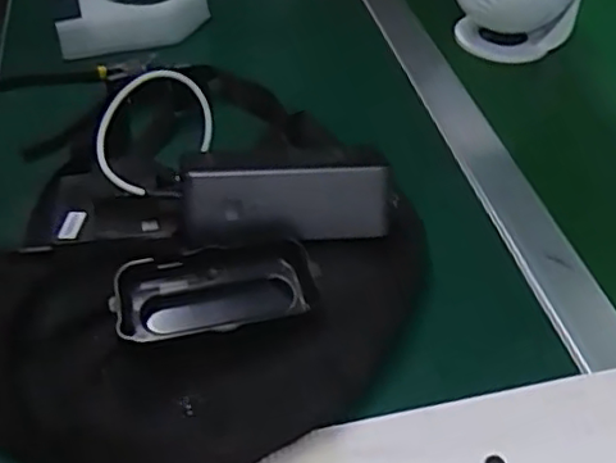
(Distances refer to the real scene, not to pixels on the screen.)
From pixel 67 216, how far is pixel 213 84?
0.212 meters

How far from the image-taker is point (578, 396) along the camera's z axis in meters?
0.411

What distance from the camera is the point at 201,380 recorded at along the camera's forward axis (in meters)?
0.384

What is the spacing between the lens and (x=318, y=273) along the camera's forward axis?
0.424 metres

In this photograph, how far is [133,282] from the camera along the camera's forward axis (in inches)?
16.62

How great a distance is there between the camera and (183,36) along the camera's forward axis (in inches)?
27.87

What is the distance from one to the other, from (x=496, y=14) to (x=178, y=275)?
387 mm

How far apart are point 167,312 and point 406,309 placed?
139mm

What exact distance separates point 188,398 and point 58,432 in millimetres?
66

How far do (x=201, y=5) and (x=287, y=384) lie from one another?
1.398 feet

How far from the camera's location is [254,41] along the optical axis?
0.688 metres

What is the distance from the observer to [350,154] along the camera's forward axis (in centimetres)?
46.9

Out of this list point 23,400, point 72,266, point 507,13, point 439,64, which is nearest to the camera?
point 23,400

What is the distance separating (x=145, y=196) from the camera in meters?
0.456

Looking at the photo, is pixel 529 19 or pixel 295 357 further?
pixel 529 19

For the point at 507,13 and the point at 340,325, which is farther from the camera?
the point at 507,13

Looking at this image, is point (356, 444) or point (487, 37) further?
point (487, 37)

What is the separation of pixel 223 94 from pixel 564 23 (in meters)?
0.311

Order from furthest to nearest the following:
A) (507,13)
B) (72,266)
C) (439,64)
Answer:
(439,64) → (507,13) → (72,266)

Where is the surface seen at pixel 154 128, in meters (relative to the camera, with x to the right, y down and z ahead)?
(-0.120, -0.080, 0.584)

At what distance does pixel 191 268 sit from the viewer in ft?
1.415

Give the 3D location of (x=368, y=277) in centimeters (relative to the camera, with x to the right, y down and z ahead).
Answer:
(3.5, 2.7, 44.4)

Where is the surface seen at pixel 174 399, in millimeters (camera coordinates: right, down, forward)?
(-66, 84, 378)
